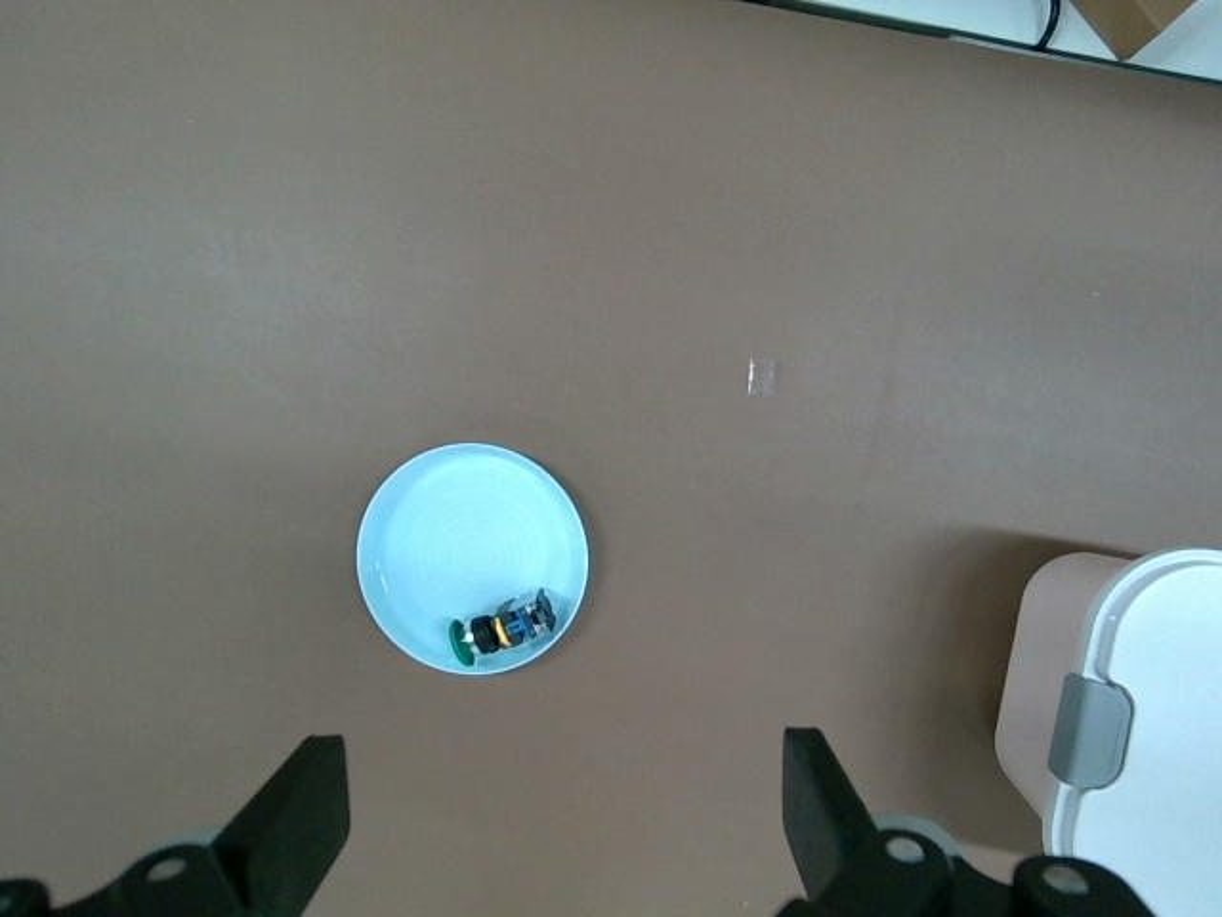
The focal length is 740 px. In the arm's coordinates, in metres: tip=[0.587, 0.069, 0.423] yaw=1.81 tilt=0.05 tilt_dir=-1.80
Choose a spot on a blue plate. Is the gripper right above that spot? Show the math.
Blue plate: pixel (468, 530)
Going straight down, the gripper lands at: (630, 509)
Error right in the image ≈ -0.131 m
Error up in the image ≈ -0.014 m
Image right, in the arm's axes = (cos(yaw), sin(yaw)) = (cos(1.81), sin(1.81)) = (-0.237, 0.972)
Image up, in the arm's axes = (-sin(yaw), cos(yaw)) = (-0.972, -0.237)
Move = error right × image right + error up × image up = -0.131 × (-0.237, 0.972) + (-0.014) × (-0.972, -0.237) = (0.045, -0.124) m
Goal = tip + move = (0.587, 0.069) + (0.045, -0.124) = (0.632, -0.055) m
Length of the move = √(0.045² + (-0.124)²) = 0.132 m
Lined up (within 0.02 m)? 0.132 ≥ 0.02, so no
